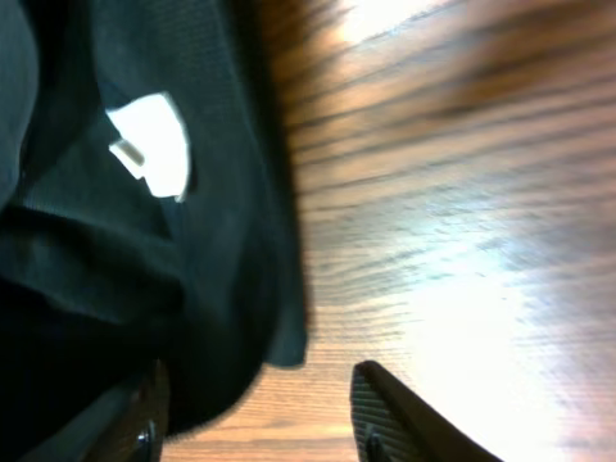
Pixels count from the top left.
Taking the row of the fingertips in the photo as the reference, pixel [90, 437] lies below it.
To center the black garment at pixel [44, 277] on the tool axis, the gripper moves 4 in left and 1 in down.
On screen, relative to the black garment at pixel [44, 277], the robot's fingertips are lower.
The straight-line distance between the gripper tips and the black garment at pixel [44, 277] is 5 in.
